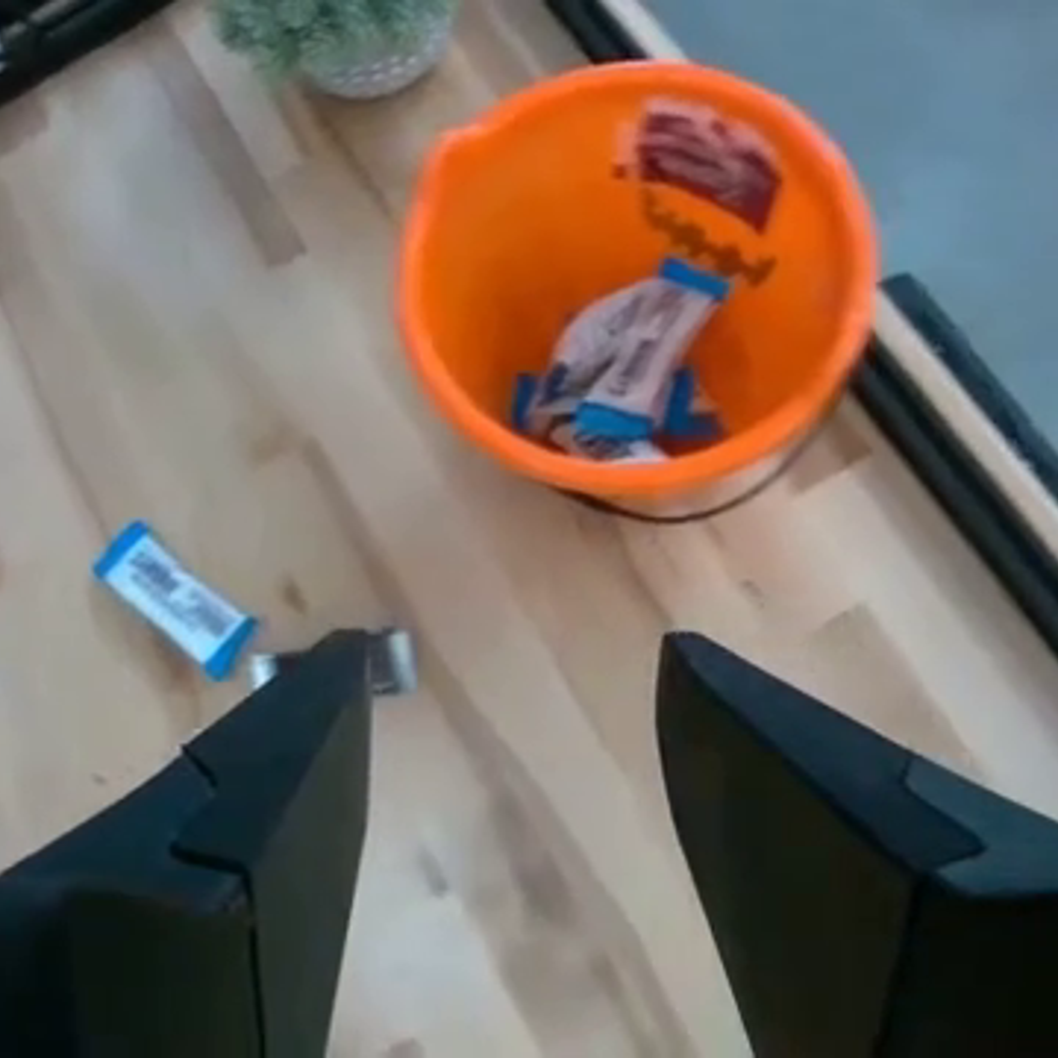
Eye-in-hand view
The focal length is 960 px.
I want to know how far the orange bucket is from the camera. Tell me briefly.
The camera depth at the orange bucket is 41.7 cm.
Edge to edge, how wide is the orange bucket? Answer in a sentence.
From the image, the width of the orange bucket is estimated at 16.7 cm.
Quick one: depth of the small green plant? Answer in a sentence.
The distance from the camera to the small green plant is 46.1 cm.
